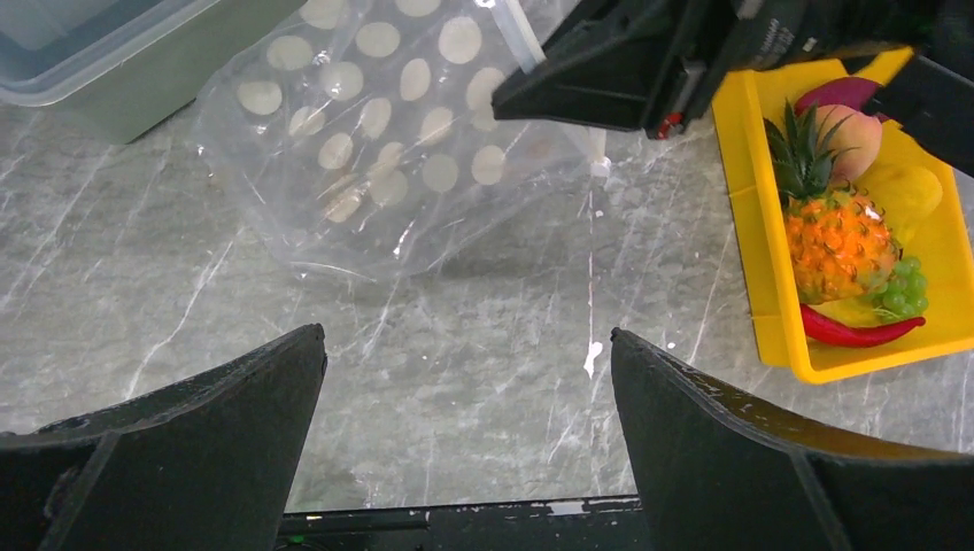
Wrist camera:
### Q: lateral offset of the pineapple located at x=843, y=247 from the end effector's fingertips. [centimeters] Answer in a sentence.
The left/right gap between the gripper fingers and the pineapple located at x=843, y=247 measures 31.0 cm to the right.

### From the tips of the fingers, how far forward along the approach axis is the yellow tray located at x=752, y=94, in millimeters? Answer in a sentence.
In the pointing direction, the distance still to close between the jaws and the yellow tray located at x=752, y=94 is 339 mm.

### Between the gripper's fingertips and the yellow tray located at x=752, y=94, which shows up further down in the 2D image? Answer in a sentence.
The gripper's fingertips are further down in the 2D image.

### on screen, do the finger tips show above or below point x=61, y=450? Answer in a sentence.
The finger tips appear above point x=61, y=450 in the photo.

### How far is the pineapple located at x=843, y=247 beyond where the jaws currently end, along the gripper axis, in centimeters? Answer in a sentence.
The pineapple located at x=843, y=247 lies ahead of the gripper tips, along the gripper axis, by 20.8 cm.

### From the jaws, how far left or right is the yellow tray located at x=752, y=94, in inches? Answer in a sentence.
Taken left-right from the claw, the yellow tray located at x=752, y=94 is located 9.8 in to the right.

